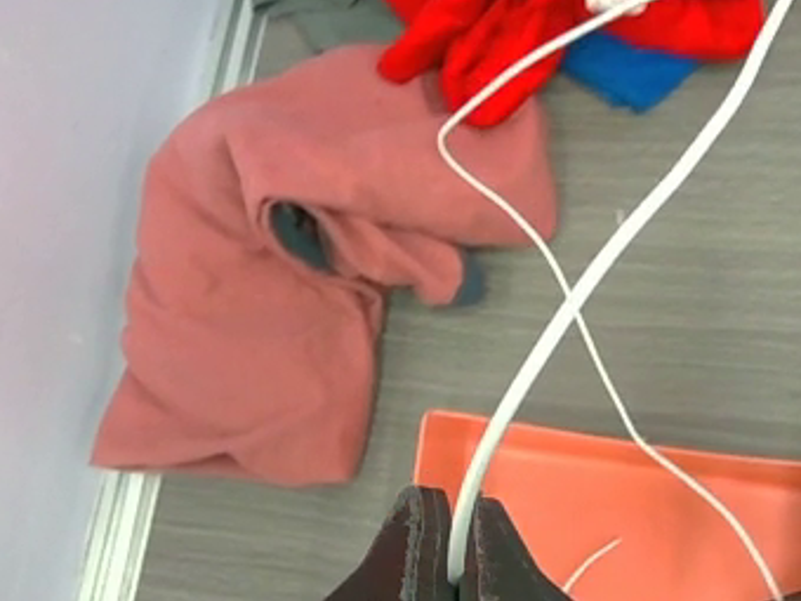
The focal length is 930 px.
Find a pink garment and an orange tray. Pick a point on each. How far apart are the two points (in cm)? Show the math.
Pink garment: at (248, 380), depth ≈ 47.4 cm
Orange tray: at (677, 580), depth ≈ 44.0 cm
Difference across the image ≈ 23.3 cm
Depth difference = 47.4 - 44.0 = 3.4 cm
Straight-line distance = √(difference across the image² + depth difference²) = √(23.3² + 3.4²) = 23.5 cm
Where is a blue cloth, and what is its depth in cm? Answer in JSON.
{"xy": [625, 74], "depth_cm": 49.2}
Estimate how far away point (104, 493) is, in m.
0.55
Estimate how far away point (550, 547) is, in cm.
46.0
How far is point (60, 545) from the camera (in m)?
0.56
